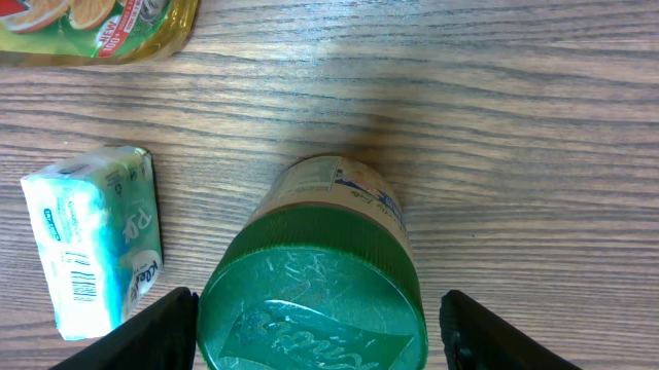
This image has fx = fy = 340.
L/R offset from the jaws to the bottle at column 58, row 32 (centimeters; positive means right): -7
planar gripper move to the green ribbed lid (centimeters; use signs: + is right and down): +0, -1
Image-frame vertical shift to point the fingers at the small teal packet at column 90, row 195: up
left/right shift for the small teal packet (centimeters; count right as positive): -9
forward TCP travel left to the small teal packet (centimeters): 4
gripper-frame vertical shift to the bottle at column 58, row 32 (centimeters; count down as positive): -7
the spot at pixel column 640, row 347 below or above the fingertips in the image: below
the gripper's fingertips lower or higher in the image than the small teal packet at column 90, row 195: lower
